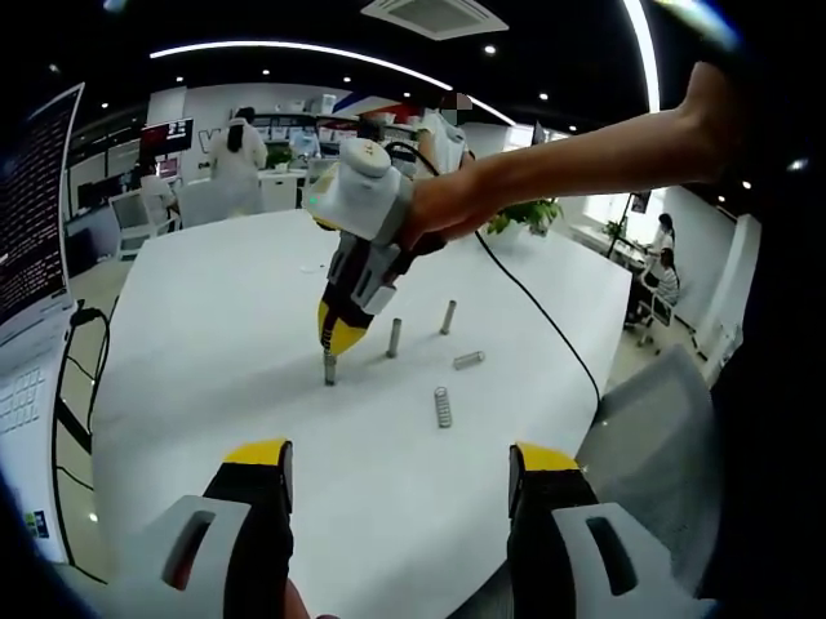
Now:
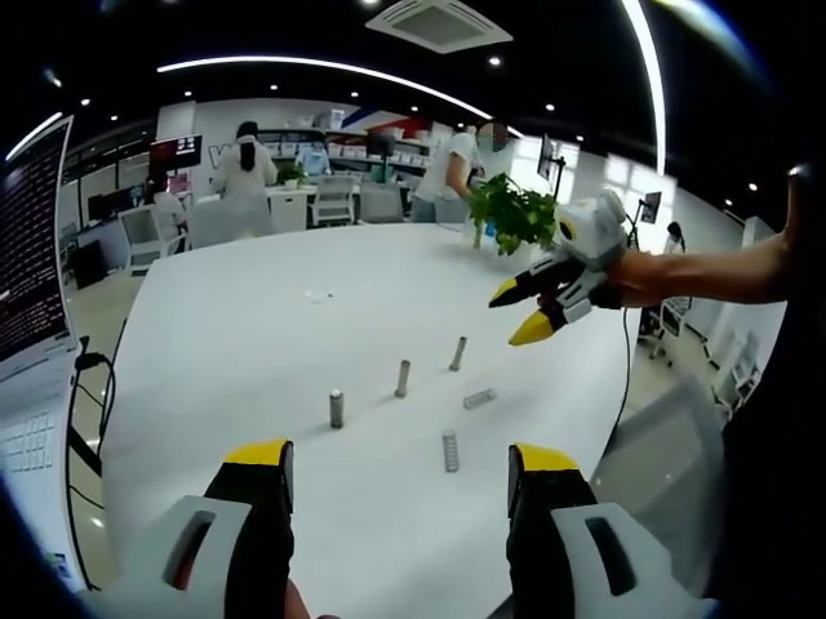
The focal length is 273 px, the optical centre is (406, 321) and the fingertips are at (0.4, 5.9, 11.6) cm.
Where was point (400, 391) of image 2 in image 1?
[392, 351]
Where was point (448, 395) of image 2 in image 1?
[438, 356]
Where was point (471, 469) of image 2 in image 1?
[464, 427]
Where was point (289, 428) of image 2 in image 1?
[283, 391]
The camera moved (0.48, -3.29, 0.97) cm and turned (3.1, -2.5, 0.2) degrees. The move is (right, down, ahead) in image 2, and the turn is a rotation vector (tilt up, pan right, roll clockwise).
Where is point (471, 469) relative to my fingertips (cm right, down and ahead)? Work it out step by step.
Match in image 1: (464, 427)
Lens distortion: too large to triangulate
Estimated depth ≈ 27.2 cm
Right of the camera ≈ 7.3 cm
Down from the camera ≈ 16.8 cm
From the fingertips = (right, down, depth) - fingertips = (7.3, 16.8, 27.2) - (0.4, 5.9, 11.6) = (6.9, 10.9, 15.6) cm
Would the fingertips close on that exact spot? no
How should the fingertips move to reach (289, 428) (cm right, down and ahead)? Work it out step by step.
Match in image 1: (283, 391)
Lens distortion: too large to triangulate
Estimated depth ≈ 28.6 cm
Right of the camera ≈ -13.9 cm
Down from the camera ≈ 12.7 cm
From the fingertips = (right, down, depth) - fingertips = (-13.9, 12.7, 28.6) - (0.4, 5.9, 11.6) = (-14.3, 6.8, 17.0) cm
Would the fingertips close on that exact spot? no
